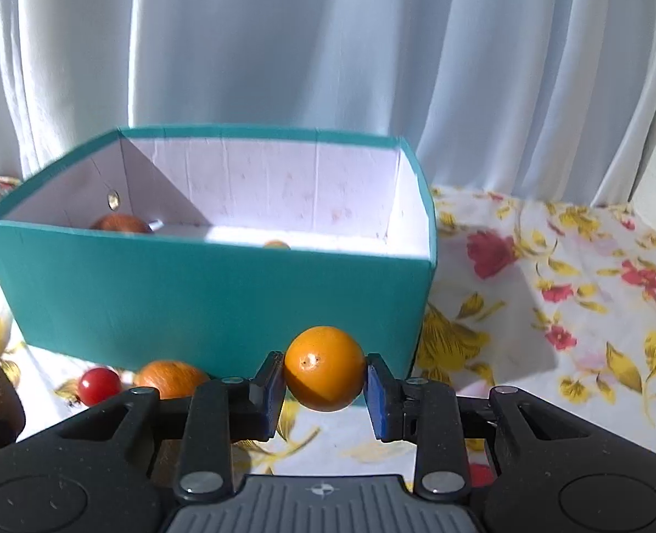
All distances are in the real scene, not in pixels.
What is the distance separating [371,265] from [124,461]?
0.139 m

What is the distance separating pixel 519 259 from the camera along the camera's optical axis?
1.279 ft

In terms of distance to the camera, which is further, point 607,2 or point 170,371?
point 607,2

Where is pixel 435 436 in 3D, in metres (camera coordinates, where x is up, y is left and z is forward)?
(-0.032, -0.020, 0.071)

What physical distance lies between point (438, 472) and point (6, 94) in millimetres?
600

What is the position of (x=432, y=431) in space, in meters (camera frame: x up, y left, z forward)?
(-0.032, -0.020, 0.073)

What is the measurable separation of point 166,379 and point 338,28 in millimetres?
385

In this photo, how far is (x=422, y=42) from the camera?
1.318 feet

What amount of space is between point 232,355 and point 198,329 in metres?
0.024

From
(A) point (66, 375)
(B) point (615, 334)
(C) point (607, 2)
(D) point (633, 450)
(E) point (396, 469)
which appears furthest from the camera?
(C) point (607, 2)

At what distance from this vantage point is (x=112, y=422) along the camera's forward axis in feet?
0.242

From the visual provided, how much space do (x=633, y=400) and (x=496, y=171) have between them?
35.5cm

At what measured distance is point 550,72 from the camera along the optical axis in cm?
41.4

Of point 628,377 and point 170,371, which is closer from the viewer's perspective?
point 170,371

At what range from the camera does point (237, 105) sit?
0.433m

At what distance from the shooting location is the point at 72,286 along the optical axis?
205 mm

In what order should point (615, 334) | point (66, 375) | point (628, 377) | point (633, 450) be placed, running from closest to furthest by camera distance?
point (633, 450) → point (66, 375) → point (628, 377) → point (615, 334)

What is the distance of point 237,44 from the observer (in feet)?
1.275

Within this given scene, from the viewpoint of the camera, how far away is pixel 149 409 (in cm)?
7.9

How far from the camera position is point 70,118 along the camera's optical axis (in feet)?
1.292

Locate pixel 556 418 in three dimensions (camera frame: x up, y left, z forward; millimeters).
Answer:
(-32, -48, 73)

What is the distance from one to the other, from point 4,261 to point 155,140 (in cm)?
20.2

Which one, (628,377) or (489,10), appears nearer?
(628,377)
